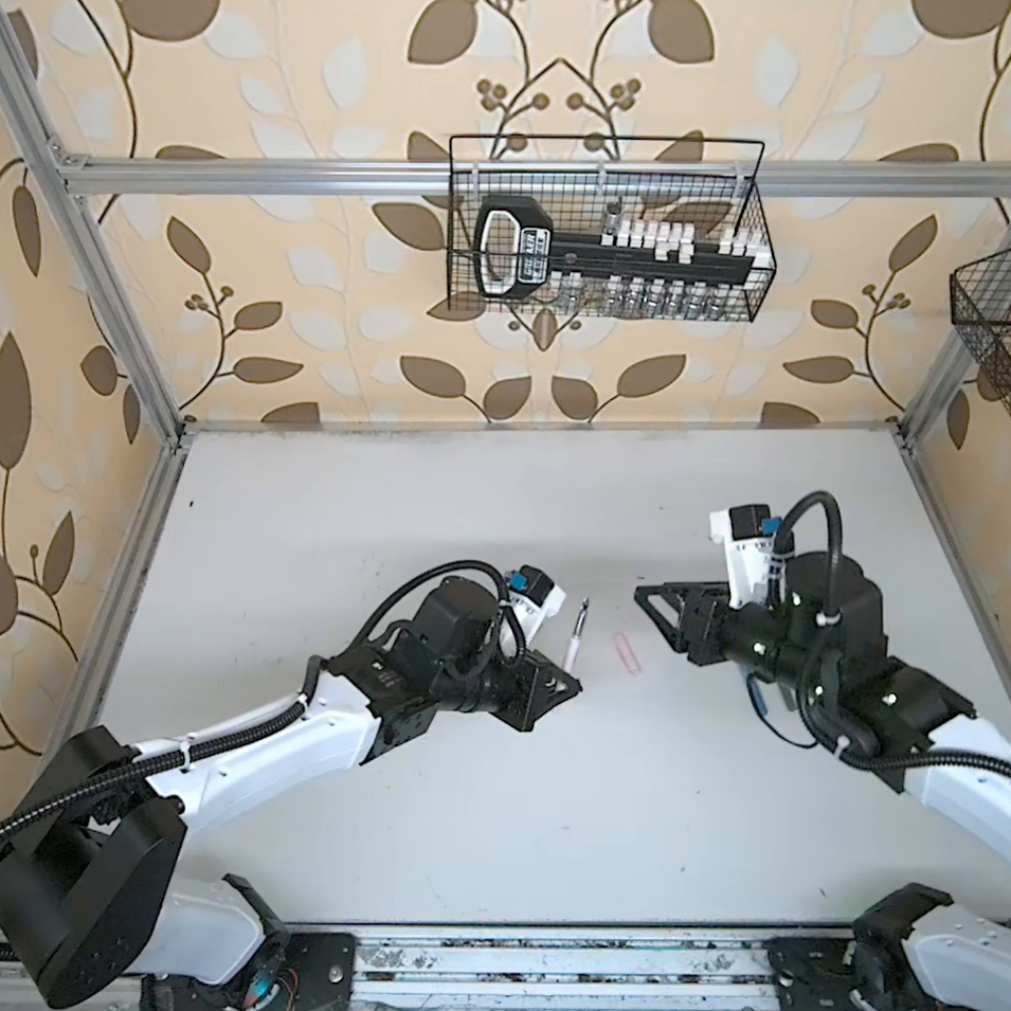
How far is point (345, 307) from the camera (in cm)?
109.3
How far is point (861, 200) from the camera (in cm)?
97.6
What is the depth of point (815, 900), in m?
0.804
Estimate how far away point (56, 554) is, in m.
0.968
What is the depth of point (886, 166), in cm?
92.8
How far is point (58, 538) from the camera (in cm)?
97.2
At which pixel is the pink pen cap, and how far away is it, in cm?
(627, 653), 96.9 cm
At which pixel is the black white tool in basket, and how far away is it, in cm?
(517, 248), 84.7 cm
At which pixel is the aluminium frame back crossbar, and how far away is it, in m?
(67, 174), 0.923 m
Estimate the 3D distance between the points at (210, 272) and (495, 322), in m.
0.396
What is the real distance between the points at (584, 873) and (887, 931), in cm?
29.0
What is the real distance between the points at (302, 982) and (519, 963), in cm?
21.0
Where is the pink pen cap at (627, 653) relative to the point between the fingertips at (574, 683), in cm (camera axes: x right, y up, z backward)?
8.2, 0.1, -15.9
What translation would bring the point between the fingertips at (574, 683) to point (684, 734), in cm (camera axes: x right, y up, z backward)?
13.5, -7.8, -8.5
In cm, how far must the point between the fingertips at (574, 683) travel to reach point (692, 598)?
17.9
